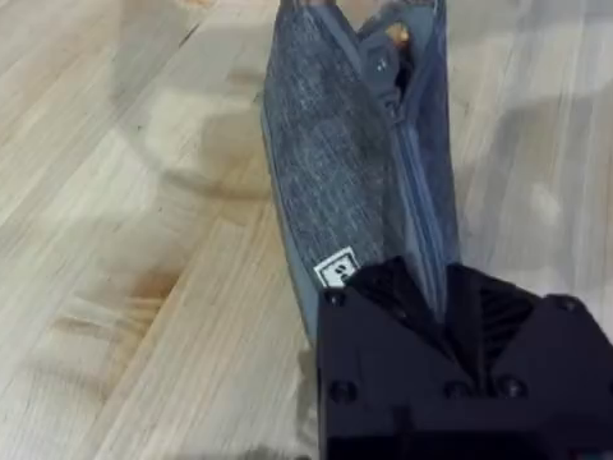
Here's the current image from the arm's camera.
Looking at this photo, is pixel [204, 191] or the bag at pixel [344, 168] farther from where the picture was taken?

In terms of distance to the camera, between pixel [204, 191] and the bag at pixel [344, 168] the larger belongs to pixel [204, 191].

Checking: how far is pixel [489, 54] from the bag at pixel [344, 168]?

Between pixel [489, 54] and the bag at pixel [344, 168], the distance is 8.5 in.

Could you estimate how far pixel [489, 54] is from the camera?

The distance between the lens and pixel [489, 54] is 14.3 in.

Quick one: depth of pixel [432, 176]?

The depth of pixel [432, 176] is 7.9 in.

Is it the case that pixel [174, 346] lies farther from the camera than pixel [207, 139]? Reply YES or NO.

NO

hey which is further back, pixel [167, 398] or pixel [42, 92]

Looking at pixel [167, 398] and pixel [42, 92], the one further back is pixel [42, 92].

